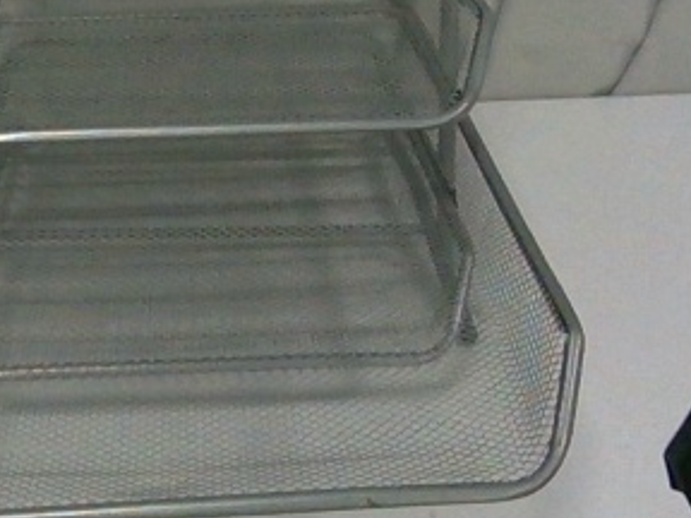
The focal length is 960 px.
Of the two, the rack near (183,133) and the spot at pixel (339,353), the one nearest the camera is the rack near (183,133).
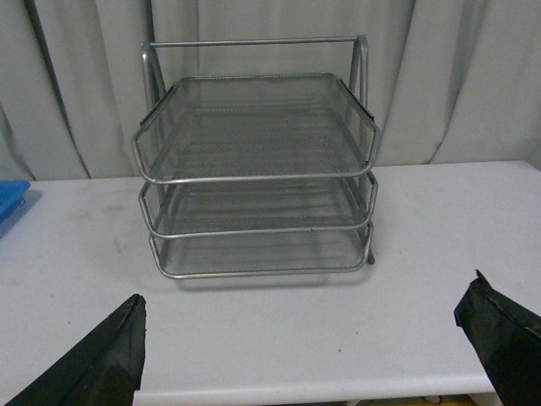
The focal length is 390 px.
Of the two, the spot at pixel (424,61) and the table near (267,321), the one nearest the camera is the table near (267,321).
